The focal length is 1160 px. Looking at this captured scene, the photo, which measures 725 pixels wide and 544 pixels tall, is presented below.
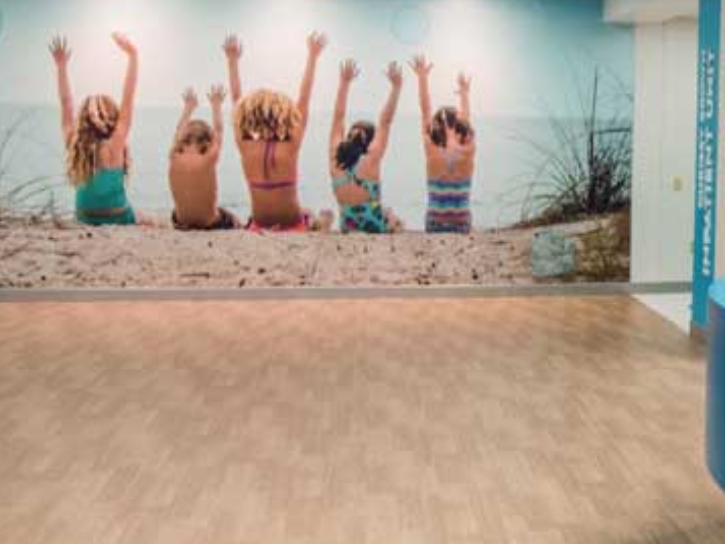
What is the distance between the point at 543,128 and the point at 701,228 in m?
3.04

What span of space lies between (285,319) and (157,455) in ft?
15.1

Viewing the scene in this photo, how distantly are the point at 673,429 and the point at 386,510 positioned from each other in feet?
6.67

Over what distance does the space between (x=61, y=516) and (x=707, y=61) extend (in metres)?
6.24

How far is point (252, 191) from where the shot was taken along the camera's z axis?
12.0 metres

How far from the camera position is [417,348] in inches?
359

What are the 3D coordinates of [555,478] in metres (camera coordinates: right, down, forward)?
(0.93, 0.99, 5.51)

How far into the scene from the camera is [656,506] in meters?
5.01

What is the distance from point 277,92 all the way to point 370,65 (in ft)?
3.15

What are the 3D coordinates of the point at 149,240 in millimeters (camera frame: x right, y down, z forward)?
(-2035, -321, 12032)

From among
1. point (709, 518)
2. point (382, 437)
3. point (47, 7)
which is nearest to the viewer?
point (709, 518)

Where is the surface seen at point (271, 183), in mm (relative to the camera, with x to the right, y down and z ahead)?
(-865, -890, 11950)

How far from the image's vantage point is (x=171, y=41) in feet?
38.7

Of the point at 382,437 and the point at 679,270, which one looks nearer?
the point at 382,437

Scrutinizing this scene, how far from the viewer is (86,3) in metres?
11.8

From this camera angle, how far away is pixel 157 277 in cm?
1212

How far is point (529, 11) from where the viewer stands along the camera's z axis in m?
11.9

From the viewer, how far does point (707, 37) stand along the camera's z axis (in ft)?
30.0

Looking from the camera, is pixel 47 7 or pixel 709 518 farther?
pixel 47 7

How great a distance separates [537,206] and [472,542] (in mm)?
7747

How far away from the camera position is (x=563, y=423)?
6.59 meters

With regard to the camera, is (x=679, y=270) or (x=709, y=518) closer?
(x=709, y=518)

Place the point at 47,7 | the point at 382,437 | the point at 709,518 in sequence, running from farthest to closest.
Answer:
the point at 47,7, the point at 382,437, the point at 709,518
